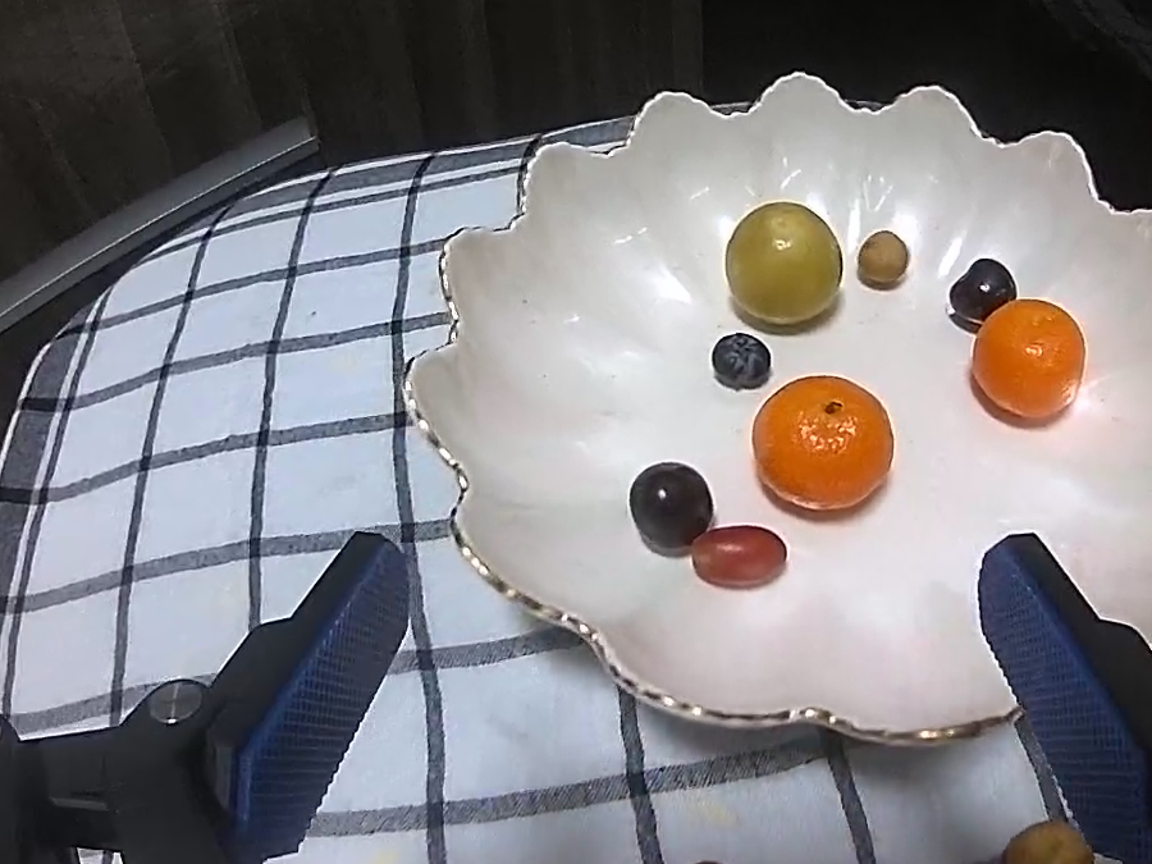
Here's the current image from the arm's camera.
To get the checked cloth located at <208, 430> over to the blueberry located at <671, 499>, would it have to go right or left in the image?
Right
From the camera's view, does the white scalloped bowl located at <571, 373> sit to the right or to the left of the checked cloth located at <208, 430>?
Right
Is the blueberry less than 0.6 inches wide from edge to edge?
No
